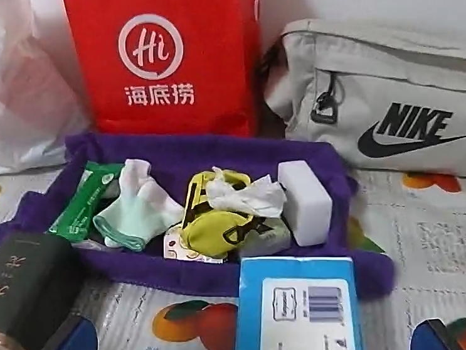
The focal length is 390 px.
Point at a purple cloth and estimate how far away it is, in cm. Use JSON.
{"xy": [184, 271], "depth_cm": 33.2}
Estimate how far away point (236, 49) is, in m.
0.417
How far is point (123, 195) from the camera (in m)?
0.406
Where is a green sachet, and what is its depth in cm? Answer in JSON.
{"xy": [87, 202], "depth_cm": 39.8}
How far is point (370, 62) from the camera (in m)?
0.410
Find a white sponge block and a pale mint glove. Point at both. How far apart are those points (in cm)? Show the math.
White sponge block: at (307, 202), depth ≈ 34.0 cm
Pale mint glove: at (137, 214), depth ≈ 39.1 cm
Difference across the image ≈ 16.9 cm
Depth difference = 39.1 - 34.0 = 5.1 cm
Straight-line distance = √(difference across the image² + depth difference²) = √(16.9² + 5.1²) = 17.7 cm
